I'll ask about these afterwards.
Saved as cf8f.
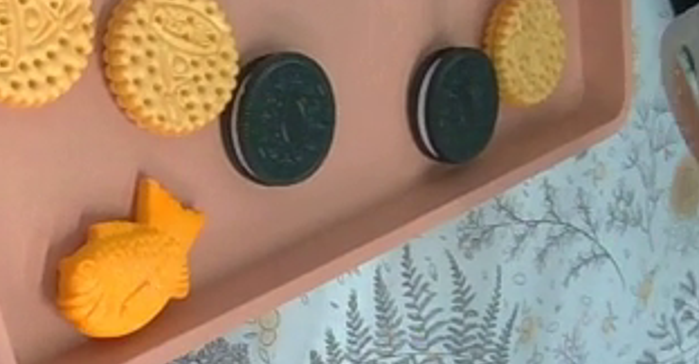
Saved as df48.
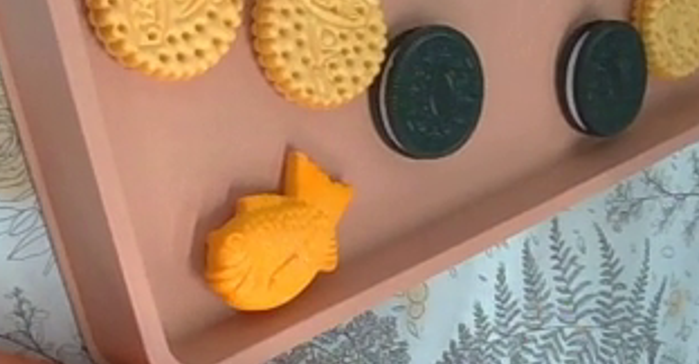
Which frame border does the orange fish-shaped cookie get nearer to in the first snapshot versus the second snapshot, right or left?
left
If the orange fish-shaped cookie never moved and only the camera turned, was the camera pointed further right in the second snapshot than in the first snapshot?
no
